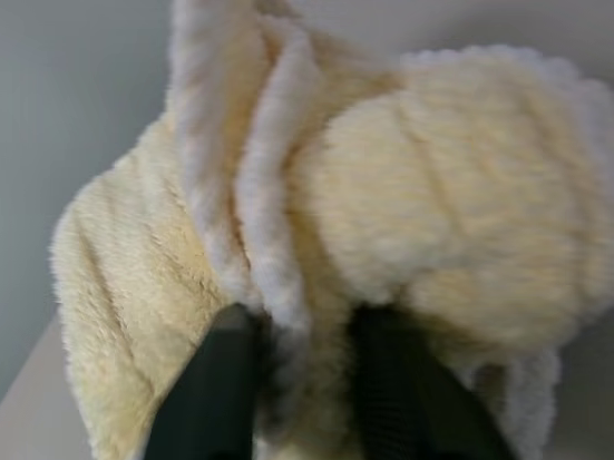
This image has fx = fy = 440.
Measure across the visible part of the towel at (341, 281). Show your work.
Actual size: about 13.2 cm
Opposite edges: (58, 225), (581, 329)
Apparent size = sqrt((581 - 58)^2 + (329 - 225)^2) = 533 px
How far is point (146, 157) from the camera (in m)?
0.12
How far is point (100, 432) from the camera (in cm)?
11.5
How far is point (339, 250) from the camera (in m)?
0.07
